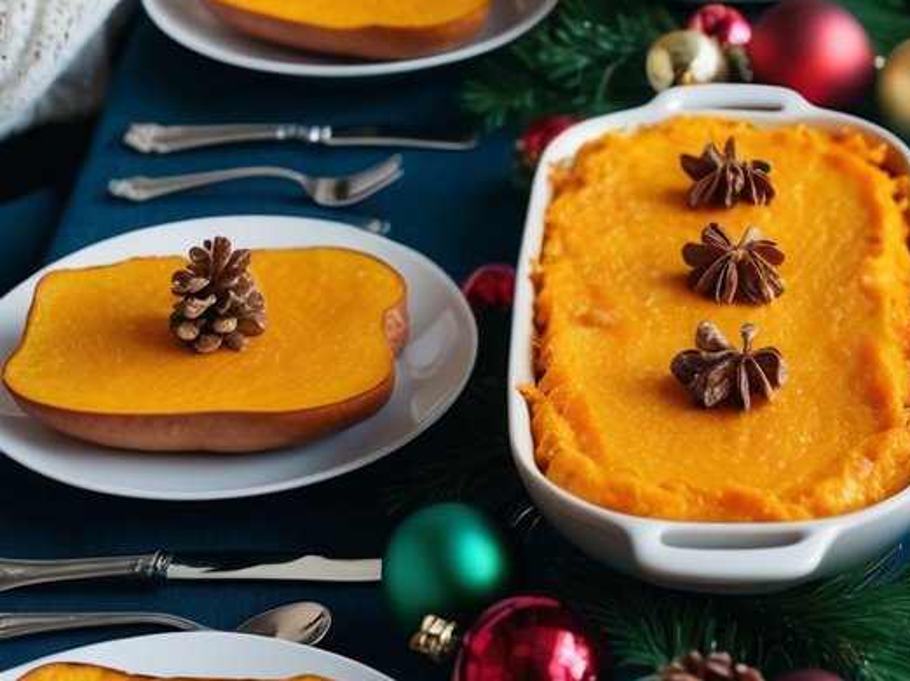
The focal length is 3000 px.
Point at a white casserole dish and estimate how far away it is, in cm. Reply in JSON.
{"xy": [731, 540], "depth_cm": 145.7}
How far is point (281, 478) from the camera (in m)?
1.582
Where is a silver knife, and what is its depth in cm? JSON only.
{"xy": [274, 133], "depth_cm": 185.0}
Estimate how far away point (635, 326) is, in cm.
161.0
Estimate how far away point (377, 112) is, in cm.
190.8
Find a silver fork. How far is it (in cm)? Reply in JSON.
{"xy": [267, 169], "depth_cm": 182.0}
